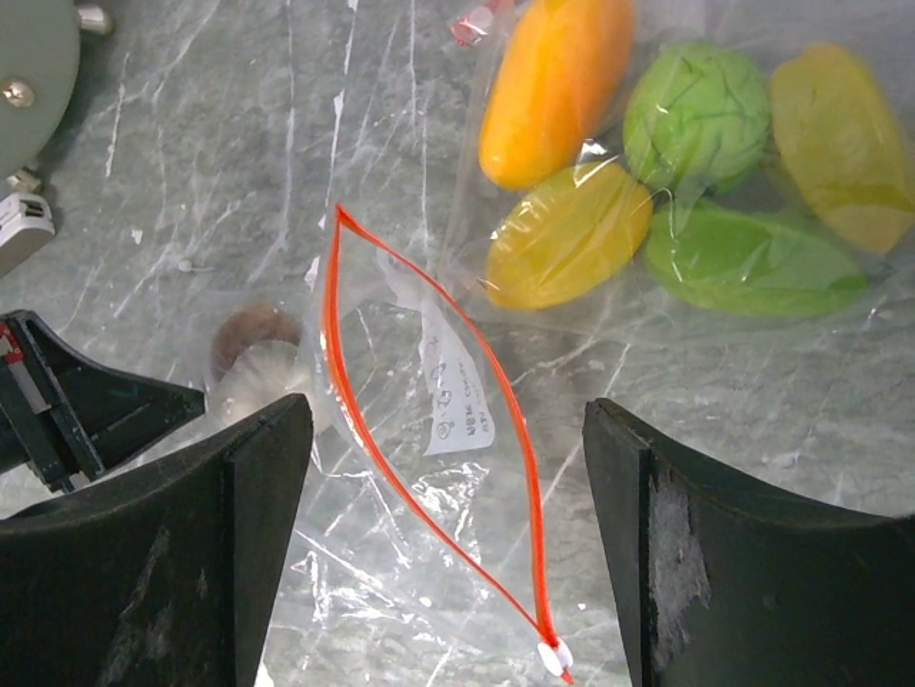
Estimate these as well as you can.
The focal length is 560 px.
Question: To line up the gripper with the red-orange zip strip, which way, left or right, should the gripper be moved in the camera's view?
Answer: Left

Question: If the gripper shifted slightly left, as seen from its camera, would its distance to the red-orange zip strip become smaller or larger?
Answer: Smaller

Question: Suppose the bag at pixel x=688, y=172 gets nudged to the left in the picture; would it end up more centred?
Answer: Yes

